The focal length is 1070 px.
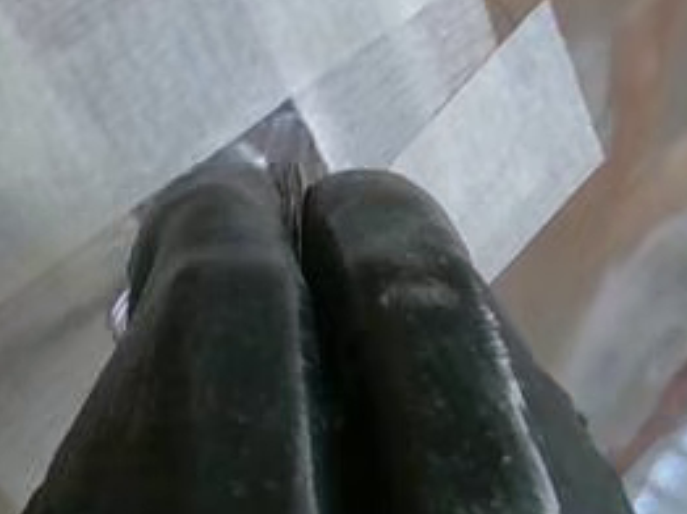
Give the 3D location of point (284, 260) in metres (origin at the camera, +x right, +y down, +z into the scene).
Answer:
(-0.005, 0.000, 0.083)

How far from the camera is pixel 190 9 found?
119 millimetres

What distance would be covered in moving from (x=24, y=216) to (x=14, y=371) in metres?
0.020

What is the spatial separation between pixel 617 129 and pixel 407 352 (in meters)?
0.121

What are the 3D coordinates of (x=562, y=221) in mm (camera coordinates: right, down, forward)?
(35, -6, 178)

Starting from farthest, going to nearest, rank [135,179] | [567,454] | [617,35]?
[617,35]
[135,179]
[567,454]

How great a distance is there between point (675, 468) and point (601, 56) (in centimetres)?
10.2

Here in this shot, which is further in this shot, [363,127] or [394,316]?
[363,127]

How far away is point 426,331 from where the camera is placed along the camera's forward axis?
6.9 centimetres

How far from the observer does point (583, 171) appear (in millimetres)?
177

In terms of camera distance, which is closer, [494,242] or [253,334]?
[253,334]

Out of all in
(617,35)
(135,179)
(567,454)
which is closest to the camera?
(567,454)

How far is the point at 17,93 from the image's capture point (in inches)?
4.32

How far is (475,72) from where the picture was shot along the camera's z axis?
0.152m

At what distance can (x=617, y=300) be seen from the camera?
19.7 cm

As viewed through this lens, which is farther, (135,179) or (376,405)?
(135,179)

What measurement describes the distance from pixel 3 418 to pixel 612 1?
0.108 meters

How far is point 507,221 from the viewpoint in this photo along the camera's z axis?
6.69 inches

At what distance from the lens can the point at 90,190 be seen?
12.0cm

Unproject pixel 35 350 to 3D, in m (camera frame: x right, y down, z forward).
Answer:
(-0.037, 0.011, 0.124)

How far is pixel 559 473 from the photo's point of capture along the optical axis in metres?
0.064

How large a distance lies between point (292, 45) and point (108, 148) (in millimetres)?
27
